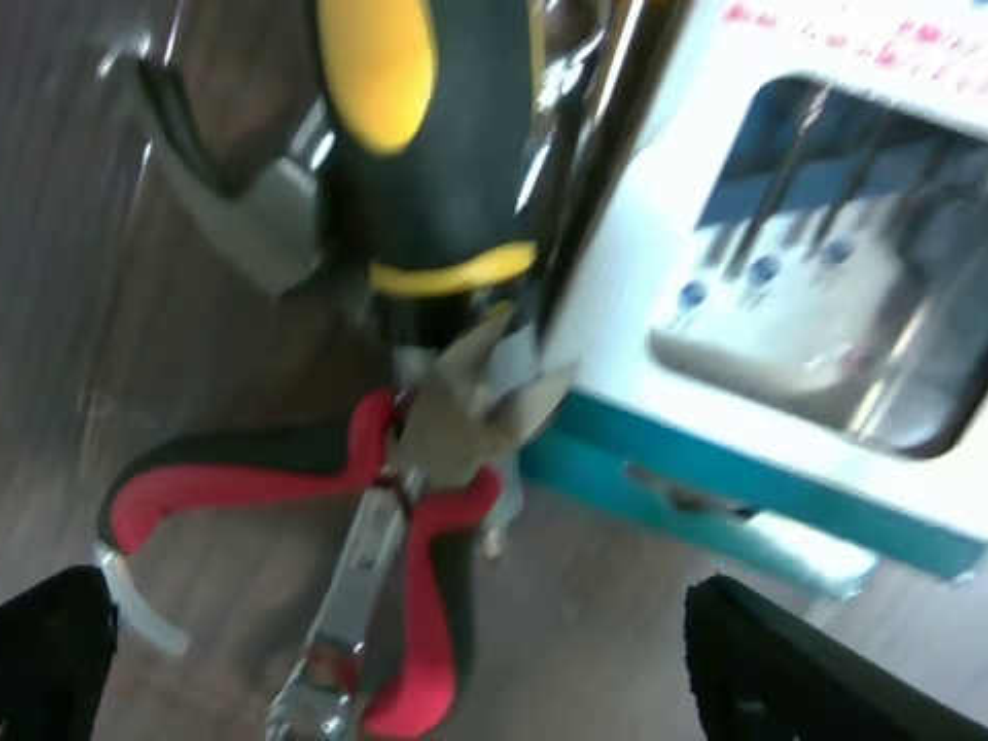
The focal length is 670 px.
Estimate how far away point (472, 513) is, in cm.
11.1
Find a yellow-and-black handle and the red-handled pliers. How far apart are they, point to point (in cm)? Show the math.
Yellow-and-black handle: pixel (408, 143), depth ≈ 8.2 cm
Red-handled pliers: pixel (369, 441), depth ≈ 11.4 cm
Offset in the image plane ≈ 4.0 cm
Depth offset = 11.4 - 8.2 = 3.2 cm
Distance = √(offset in the image plane² + depth offset²) = √(4.0² + 3.2²) = 5.1 cm
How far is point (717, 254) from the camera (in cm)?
10.1
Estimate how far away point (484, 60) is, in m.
0.08
